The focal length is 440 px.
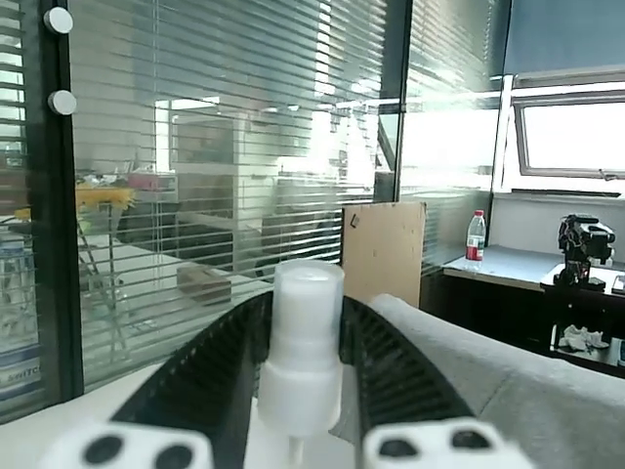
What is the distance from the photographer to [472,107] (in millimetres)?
1593

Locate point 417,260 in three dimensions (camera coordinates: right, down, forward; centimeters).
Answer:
(28.8, 7.7, 133.3)

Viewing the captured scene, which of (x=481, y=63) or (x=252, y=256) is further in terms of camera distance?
(x=481, y=63)

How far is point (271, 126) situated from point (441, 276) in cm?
92.5

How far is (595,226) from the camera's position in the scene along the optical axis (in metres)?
1.16

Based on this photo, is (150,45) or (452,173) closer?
(150,45)

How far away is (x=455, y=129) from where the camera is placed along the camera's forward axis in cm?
151.5

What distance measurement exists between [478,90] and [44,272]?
1499 millimetres

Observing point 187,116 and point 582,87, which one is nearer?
point 187,116

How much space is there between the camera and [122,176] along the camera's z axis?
0.68 metres

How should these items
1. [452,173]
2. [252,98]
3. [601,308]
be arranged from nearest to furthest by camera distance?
[252,98], [601,308], [452,173]

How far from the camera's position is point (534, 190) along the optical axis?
1.88 metres

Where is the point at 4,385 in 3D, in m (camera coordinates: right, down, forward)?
(-0.432, 0.204, 0.595)

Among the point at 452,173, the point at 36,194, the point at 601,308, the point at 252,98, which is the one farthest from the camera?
the point at 452,173

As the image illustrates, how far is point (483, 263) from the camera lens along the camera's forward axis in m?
1.61

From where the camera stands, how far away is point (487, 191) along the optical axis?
1.82 metres

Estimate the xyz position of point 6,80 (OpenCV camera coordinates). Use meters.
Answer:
(-0.394, -0.192, 0.547)

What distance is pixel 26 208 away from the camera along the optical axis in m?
0.59

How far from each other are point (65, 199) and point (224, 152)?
286 millimetres

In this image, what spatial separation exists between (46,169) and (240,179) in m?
0.34

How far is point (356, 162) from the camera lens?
1.14m

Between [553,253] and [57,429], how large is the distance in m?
1.79

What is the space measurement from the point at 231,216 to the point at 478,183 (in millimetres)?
1184
